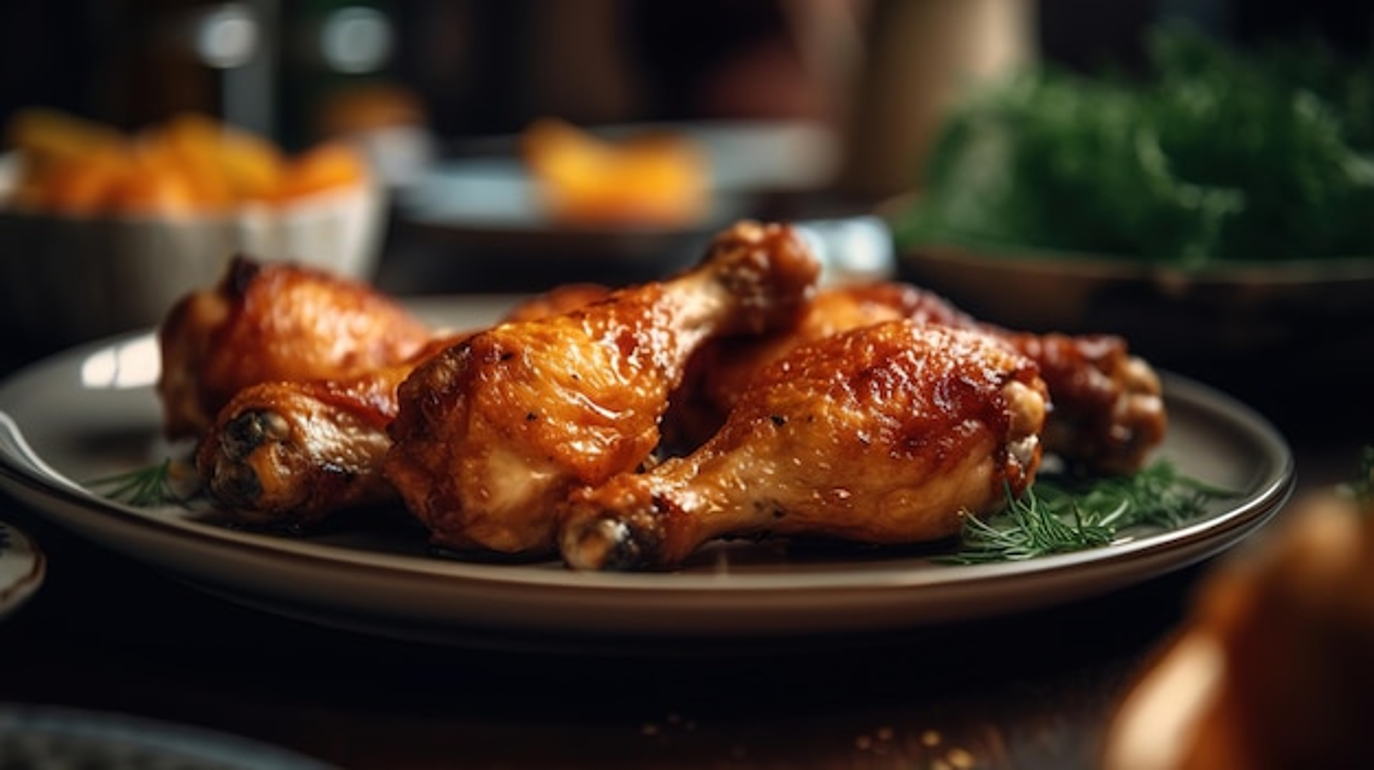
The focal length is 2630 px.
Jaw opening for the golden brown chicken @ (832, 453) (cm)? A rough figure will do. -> about 4 centimetres
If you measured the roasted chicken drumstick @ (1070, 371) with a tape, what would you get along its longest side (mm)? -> about 114 millimetres
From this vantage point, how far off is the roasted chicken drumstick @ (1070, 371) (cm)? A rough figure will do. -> about 65 centimetres
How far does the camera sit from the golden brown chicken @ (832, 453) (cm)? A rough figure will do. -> about 58 centimetres
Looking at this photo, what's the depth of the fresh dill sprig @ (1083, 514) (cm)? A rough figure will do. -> about 61 centimetres
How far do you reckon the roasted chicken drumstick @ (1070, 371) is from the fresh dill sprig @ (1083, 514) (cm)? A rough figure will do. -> about 5 centimetres
